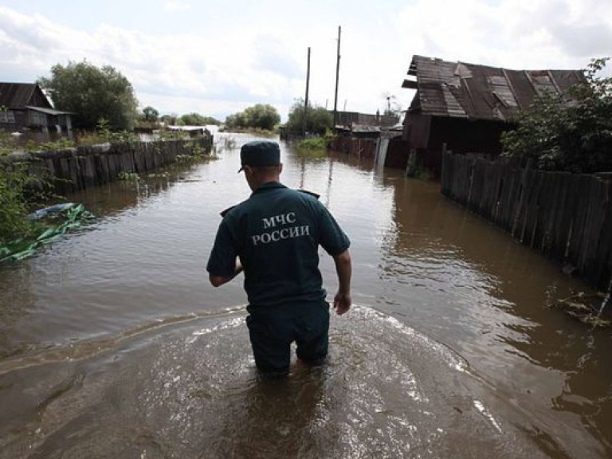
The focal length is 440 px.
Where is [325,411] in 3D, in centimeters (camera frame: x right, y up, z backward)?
(13, -121, -290)

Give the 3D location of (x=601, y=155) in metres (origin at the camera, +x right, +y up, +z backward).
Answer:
(5.10, 1.27, -7.53)

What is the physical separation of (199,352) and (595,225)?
4983 millimetres

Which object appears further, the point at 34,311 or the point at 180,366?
the point at 34,311

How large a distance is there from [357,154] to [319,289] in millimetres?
28226

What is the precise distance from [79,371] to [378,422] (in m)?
2.31

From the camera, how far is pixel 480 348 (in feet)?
13.3

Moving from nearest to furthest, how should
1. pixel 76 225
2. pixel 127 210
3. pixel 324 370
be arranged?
pixel 324 370 → pixel 76 225 → pixel 127 210

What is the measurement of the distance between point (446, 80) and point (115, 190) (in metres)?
13.6

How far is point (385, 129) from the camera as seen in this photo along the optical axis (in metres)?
37.3

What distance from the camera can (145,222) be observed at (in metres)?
8.59

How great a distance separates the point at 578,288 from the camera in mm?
5598

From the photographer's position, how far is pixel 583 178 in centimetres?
593

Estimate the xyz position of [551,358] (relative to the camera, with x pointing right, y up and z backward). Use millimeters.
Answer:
(2217, -1160, -3930)

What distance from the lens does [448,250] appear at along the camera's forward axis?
24.5 ft

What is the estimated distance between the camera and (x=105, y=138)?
17.1 m

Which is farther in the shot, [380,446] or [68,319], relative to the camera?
[68,319]

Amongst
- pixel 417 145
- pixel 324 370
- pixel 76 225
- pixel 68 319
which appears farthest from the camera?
pixel 417 145

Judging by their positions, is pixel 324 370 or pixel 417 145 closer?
pixel 324 370

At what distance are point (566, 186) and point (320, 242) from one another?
5.28 meters

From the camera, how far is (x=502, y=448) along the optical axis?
2.67 metres

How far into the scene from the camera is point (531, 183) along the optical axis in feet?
24.6

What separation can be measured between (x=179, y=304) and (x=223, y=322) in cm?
77
